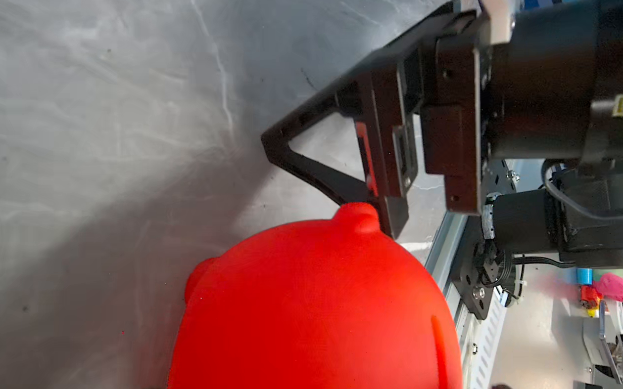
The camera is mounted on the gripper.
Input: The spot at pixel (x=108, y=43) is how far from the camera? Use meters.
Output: 0.147 m
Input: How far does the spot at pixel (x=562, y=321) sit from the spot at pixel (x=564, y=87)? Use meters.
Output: 0.592 m
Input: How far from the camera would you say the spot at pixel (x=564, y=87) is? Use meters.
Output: 0.116 m
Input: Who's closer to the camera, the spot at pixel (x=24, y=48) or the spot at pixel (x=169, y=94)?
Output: the spot at pixel (x=24, y=48)
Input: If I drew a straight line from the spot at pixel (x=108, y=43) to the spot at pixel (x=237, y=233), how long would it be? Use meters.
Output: 0.093 m
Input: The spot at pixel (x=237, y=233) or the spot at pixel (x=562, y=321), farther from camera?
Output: the spot at pixel (x=562, y=321)
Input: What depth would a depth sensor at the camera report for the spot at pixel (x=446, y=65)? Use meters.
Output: 0.111 m
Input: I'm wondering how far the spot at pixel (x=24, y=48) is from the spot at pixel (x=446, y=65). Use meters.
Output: 0.149 m
